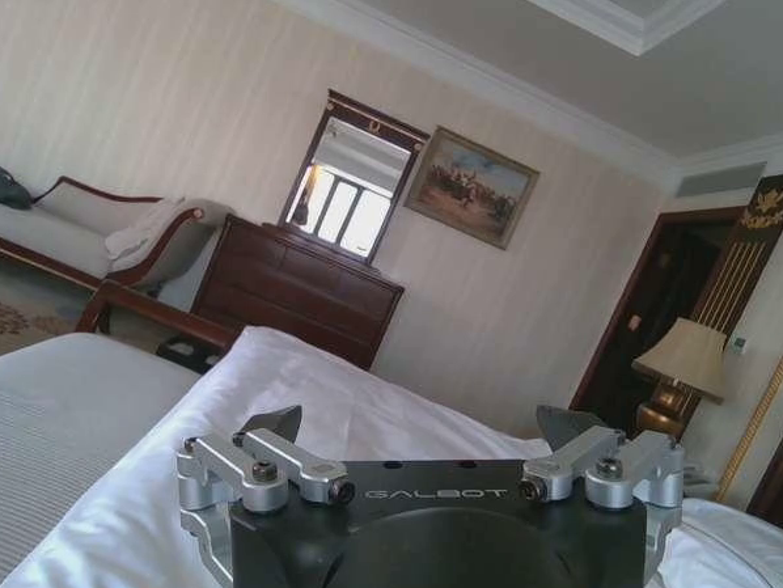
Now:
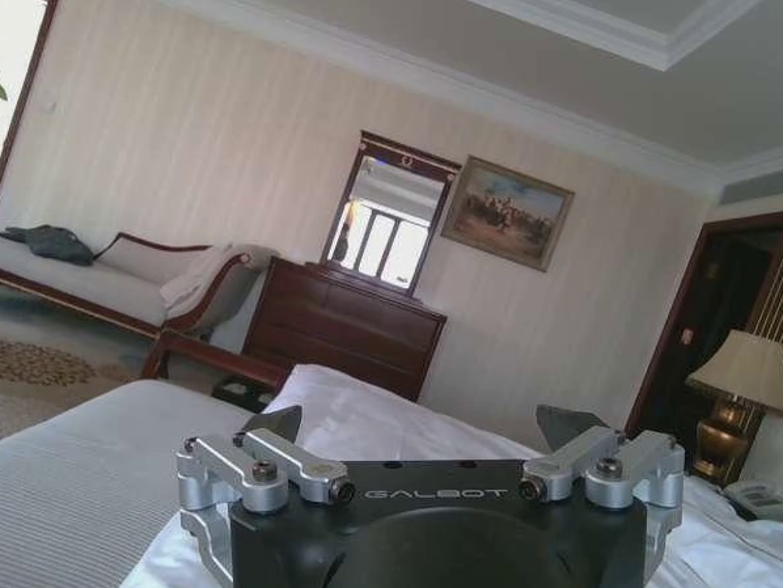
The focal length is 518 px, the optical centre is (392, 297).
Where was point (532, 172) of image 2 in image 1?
[499, 148]
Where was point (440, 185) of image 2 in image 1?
[406, 154]
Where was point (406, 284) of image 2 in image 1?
[365, 253]
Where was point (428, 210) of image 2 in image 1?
[392, 180]
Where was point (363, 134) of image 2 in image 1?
[331, 93]
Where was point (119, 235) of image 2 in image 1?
[62, 179]
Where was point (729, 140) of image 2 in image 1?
[692, 133]
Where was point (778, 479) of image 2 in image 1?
[706, 461]
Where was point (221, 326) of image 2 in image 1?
[170, 283]
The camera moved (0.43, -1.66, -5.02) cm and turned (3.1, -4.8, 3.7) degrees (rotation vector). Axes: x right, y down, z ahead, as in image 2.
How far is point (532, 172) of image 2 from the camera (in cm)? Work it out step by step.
Same point in image 1: (499, 148)
Lens distortion: small
Without the rotation = (499, 148) rotated by (-3.1, 4.8, -3.7) degrees = (534, 167)
Disparity in y = 167 - 172 = -5 px, too small to triangulate
Estimated depth ≈ 369.5 cm
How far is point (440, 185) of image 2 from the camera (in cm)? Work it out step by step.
Same point in image 1: (406, 154)
Lens distortion: small
Without the rotation = (406, 154) rotated by (-3.1, 4.8, -3.7) degrees = (441, 181)
Disparity in y = 181 - 185 = -4 px, too small to triangulate
Estimated depth ≈ 365.3 cm
